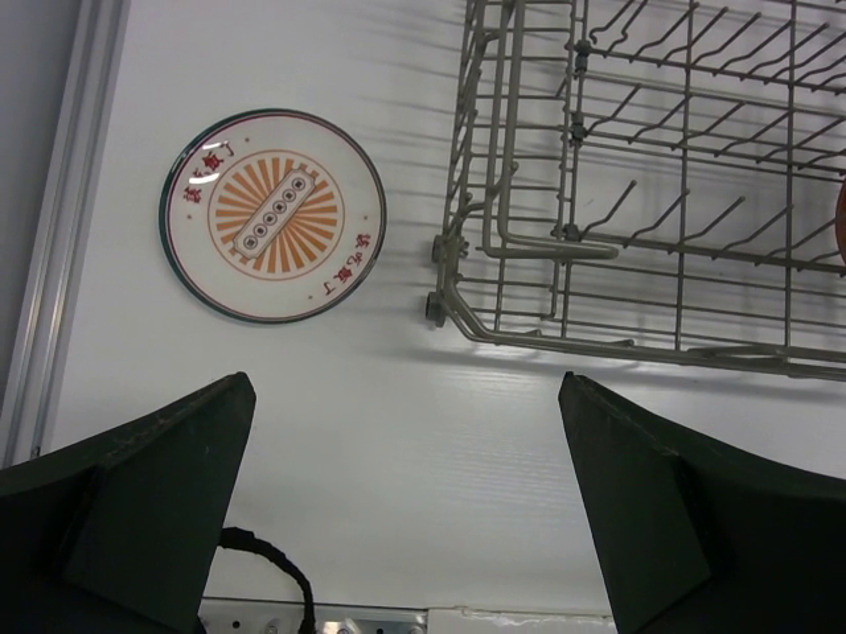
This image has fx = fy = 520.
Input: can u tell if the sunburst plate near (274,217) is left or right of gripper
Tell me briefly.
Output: Left, as far as I can tell.
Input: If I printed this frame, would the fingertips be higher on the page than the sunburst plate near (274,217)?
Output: No.
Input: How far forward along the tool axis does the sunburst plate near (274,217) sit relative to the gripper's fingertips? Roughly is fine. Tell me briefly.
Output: The sunburst plate near (274,217): 29 centimetres.
